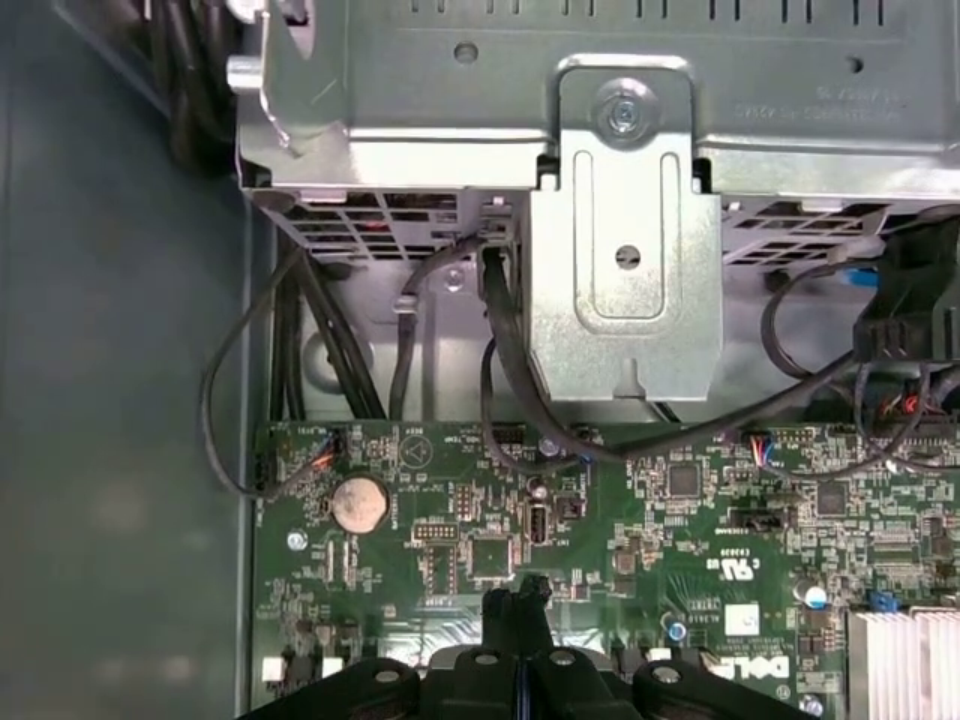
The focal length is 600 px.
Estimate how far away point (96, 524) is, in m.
0.133
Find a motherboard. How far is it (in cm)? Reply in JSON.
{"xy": [687, 554], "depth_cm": 22.8}
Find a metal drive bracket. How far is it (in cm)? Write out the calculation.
Position in the image: (621, 255)
Edges: (623, 56), (623, 395)
Apparent span = 395 - 56 = 339 px
Physical span ≈ 8.6 cm
Depth = focal length * physical span / apparent span = 600 * 8.6 / 339 = 15.2 cm
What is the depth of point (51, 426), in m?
0.119
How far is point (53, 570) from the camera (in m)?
0.118
